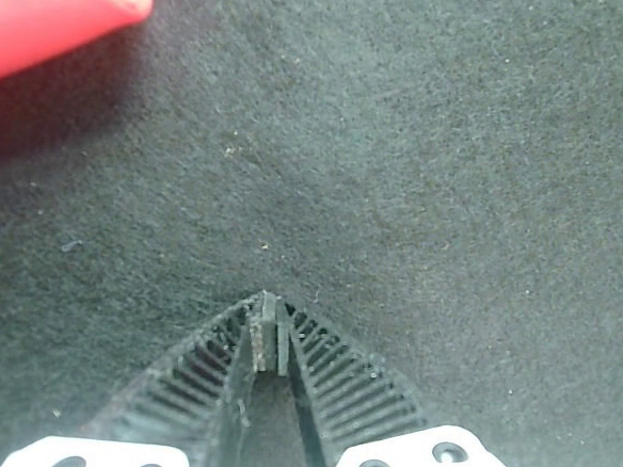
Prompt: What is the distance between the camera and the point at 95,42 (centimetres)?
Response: ~11.5 centimeters.

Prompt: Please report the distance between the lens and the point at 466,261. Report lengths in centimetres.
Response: ~13.6 centimeters.

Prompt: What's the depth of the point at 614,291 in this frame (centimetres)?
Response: ~14.5 centimeters.

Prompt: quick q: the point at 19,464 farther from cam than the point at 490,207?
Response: No.

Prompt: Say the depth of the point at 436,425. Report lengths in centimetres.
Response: ~8.3 centimeters.

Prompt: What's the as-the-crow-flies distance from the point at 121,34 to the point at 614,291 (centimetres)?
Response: ~15.2 centimeters.

